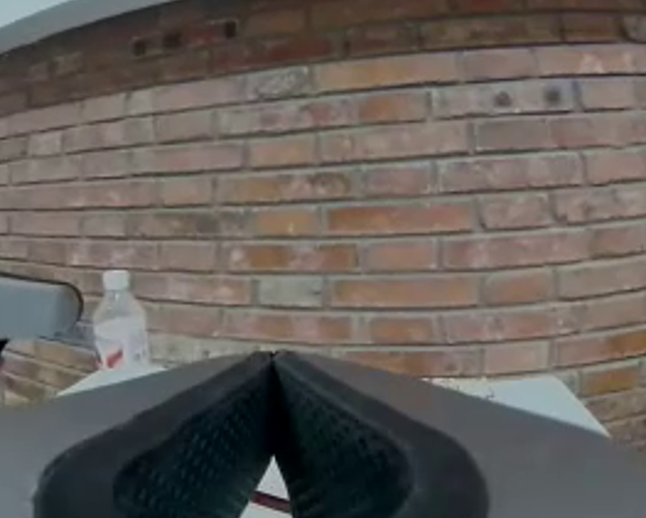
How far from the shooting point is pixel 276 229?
1.997 ft

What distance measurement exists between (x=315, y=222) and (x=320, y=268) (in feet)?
0.250

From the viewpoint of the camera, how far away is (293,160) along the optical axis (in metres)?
0.585

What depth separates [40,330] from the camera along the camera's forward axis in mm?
164

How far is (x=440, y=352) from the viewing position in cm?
60.9

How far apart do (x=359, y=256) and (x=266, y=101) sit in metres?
0.299

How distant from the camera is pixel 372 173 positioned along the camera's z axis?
1.879 feet

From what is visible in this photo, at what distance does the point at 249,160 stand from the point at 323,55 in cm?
21.7

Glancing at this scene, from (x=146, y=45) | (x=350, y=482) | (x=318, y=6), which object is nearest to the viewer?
(x=350, y=482)

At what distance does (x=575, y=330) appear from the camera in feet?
1.885

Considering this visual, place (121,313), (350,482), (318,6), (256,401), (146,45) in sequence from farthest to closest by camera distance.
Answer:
1. (146,45)
2. (318,6)
3. (121,313)
4. (256,401)
5. (350,482)

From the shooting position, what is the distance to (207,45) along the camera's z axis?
0.566 metres

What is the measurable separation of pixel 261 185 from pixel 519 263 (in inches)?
17.04

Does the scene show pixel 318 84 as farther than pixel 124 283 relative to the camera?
Yes

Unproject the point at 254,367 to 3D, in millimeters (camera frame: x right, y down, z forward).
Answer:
(-19, 32, 108)

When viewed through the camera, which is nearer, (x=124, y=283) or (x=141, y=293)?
(x=124, y=283)

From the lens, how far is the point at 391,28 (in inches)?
20.63

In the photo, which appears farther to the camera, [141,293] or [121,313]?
[141,293]

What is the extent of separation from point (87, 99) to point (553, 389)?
995mm

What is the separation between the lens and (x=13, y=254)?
708 millimetres

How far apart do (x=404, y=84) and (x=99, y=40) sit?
0.620m

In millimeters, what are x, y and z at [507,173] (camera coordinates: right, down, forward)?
(289, -123, 546)

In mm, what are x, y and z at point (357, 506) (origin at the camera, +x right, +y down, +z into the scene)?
(9, 56, 80)
